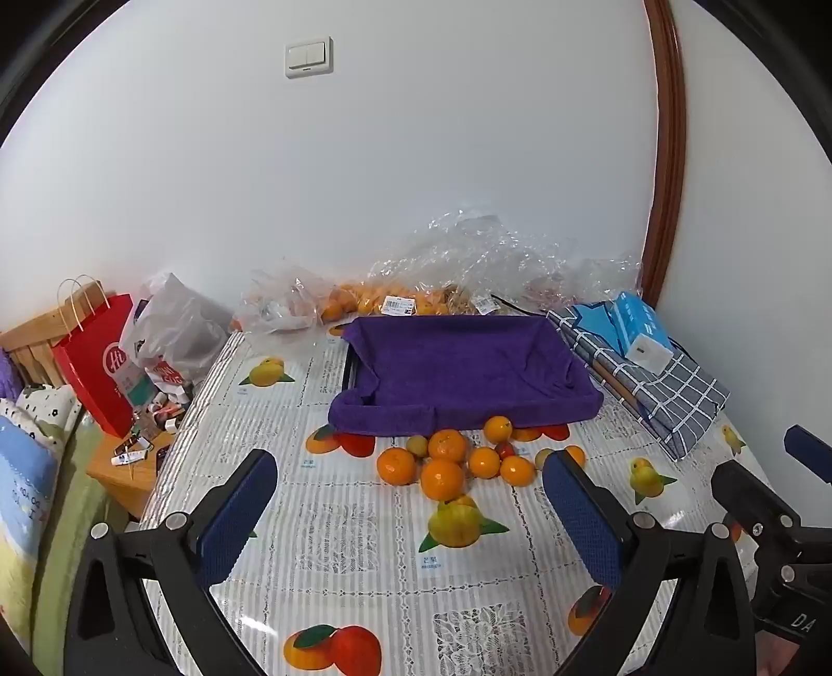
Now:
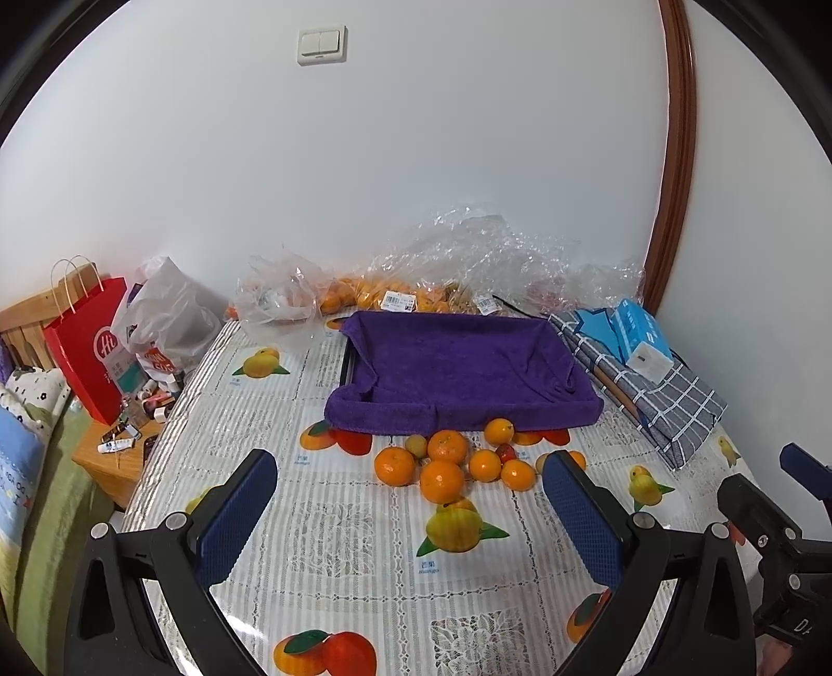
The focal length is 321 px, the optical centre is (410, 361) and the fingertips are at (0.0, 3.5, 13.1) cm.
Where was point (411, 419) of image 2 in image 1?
[412, 420]
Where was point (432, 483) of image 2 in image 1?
[432, 482]
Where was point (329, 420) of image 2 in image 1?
[333, 425]
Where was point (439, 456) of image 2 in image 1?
[439, 455]
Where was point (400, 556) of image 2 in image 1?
[403, 552]
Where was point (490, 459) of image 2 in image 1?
[489, 456]
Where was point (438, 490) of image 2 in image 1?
[437, 488]
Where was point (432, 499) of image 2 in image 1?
[433, 497]
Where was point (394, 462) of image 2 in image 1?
[395, 462]
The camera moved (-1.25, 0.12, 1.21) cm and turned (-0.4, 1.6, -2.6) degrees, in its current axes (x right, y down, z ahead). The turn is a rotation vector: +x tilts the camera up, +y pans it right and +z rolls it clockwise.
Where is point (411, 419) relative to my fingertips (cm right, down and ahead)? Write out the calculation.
Same point in image 1: (412, 420)
Lens distortion: small
With the camera's turn undone = (412, 420) rotated by (0.4, -1.6, 2.6) degrees = (400, 418)
Parallax in x = 400 − 411 = -11 px
Pixels from centre = 400 − 410 = -10 px
Depth = (focal length × move right − pixels from centre × move ahead) ÷ parallax = (321 × (-1.25) − (-10) × 1.21) ÷ (-11) = (-401.25 − (-12.1)) ÷ (-11) = -389.15 ÷ (-11) = 35.4 cm
Right of the camera = (x − centre x) × depth ÷ focal length = (411 − 410) × 35.4 ÷ 321 = 0.1 cm
Down from the camera = (y − centre y) × depth ÷ focal length = (419 − 361) × 35.4 ÷ 321 = 6.4 cm
From the fingertips = (right, down, depth) − fingertips = (0.1, 6.4, 35.4) − (0.0, 3.5, 13.1) = (0.1, 2.9, 22.3) cm
Between the fingers? no
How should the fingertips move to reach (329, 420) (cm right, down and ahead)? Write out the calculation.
Same point in image 1: (333, 425)
Lens distortion: small
With the camera's turn undone = (333, 425) rotated by (0.4, -1.6, 2.6) degrees = (321, 419)
Parallax in x = 321 − 329 = -8 px, too small to triangulate
Depth ≈ 34.8 cm
Right of the camera ≈ -9.1 cm
Down from the camera ≈ 6.7 cm
From the fingertips = (right, down, depth) − fingertips = (-9.1, 6.7, 34.8) − (0.0, 3.5, 13.1) = (-9.1, 3.2, 21.7) cm
Between the fingers? no
